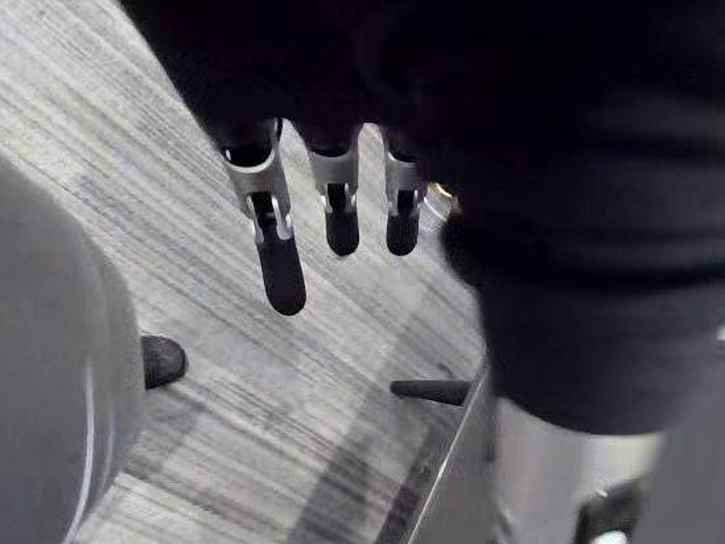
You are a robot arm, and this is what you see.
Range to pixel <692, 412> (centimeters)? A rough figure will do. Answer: 26cm
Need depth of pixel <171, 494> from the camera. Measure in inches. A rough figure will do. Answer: 20in
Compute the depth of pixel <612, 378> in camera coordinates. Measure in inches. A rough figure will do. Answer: 2in
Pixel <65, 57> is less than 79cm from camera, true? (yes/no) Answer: yes
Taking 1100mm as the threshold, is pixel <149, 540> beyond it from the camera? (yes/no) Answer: no
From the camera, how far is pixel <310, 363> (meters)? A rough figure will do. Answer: 0.63m
